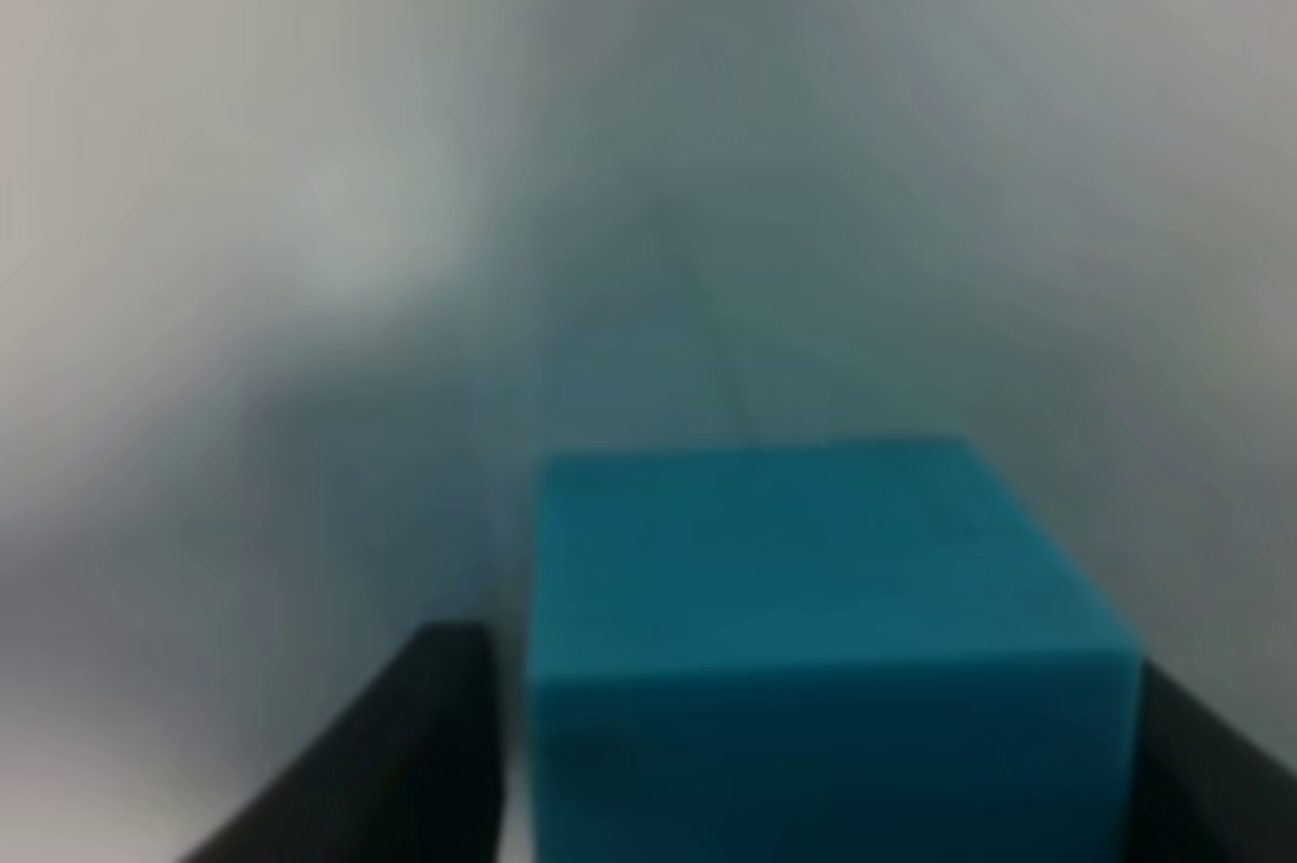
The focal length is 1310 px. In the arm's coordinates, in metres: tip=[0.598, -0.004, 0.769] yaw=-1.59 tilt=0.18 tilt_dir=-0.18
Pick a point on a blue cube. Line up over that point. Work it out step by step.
Blue cube: pixel (821, 635)
Going straight down, the gripper lands at: (722, 674)
Offset right in the image ≈ 0.004 m
Offset up in the image ≈ 0.017 m
Image right, in the arm's axes = (cos(yaw), sin(yaw)) = (cos(-1.59), sin(-1.59)) = (-0.019, -1.000)
Image up, in the arm's axes = (-sin(yaw), cos(yaw)) = (1.000, -0.019)
Move = offset right × image right + offset up × image up = 0.004 × (-0.019, -1.000) + 0.017 × (1.000, -0.019) = (0.017, -0.004) m
Goal = tip + move = (0.598, -0.004) + (0.017, -0.004) = (0.615, -0.008) m
Distance to move = √(0.017² + (-0.004)²) = 0.017 m
Lined up before the move (within 0.02 m)? 0.017 < 0.02, so yes
